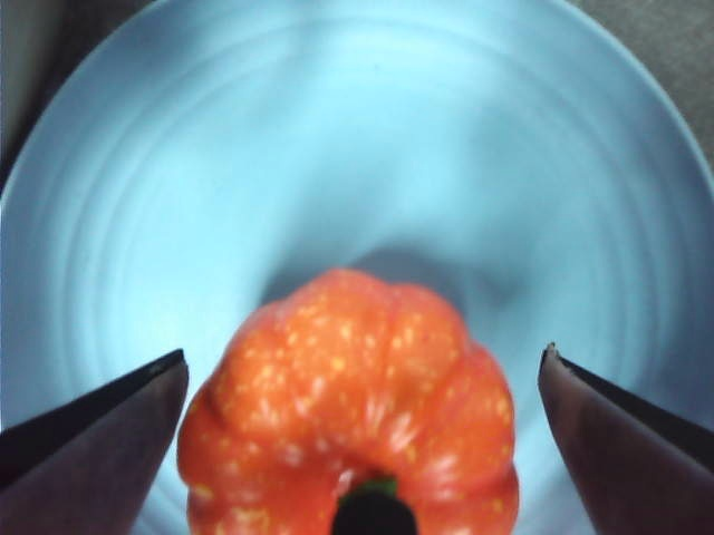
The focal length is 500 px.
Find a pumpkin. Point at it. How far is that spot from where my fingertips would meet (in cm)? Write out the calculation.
Where the fingertips would meet: at (365, 362), depth ≈ 13.4 cm
Pumpkin: at (351, 401), depth ≈ 10.2 cm
Ahead = object depth - fingertip depth = 10.2 - 13.4 = -3.2 cm
Right of the fingertips ≈ -0.3 cm
Down from the fingertips ≈ 0.2 cm
Distance = √(ahead² + right² + down²) = √((-3.2)² + (-0.3)² + 0.2²) = 3.2 cm
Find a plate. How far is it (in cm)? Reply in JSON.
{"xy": [334, 134], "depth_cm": 15.7}
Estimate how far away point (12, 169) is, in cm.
13.6
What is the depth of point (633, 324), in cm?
14.9
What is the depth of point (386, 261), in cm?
15.8
